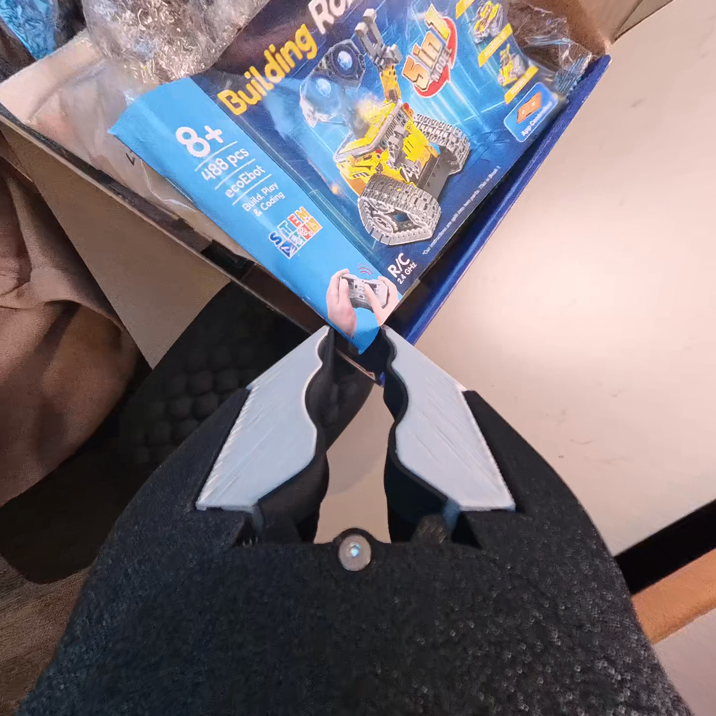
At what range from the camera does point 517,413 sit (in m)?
0.258

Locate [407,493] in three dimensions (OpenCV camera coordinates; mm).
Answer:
(12, 32, 71)

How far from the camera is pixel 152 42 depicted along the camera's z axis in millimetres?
114

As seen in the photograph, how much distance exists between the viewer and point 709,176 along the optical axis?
24.9cm

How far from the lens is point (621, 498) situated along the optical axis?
292 mm

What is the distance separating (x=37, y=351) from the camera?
20.6 cm

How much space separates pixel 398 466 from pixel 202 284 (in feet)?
0.626

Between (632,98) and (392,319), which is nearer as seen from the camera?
(392,319)

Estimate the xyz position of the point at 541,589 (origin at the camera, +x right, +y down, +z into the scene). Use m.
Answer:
(0.029, 0.037, 0.047)

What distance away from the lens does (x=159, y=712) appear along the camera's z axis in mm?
36

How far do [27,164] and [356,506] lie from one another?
1.031ft

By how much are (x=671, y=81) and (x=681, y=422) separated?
0.288m

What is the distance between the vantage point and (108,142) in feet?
0.415

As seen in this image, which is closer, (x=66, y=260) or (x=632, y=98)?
(x=66, y=260)

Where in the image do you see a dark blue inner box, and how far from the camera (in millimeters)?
(477, 236), 159 millimeters

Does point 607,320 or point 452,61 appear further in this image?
point 607,320

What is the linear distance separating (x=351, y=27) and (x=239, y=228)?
10.4cm

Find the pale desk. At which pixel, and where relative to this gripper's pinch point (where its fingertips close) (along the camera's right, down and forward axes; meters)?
[581,310], offset (0.186, -0.026, 0.098)

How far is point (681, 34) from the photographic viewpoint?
22.5 centimetres

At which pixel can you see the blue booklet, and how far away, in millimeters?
(348, 155), 140 millimeters
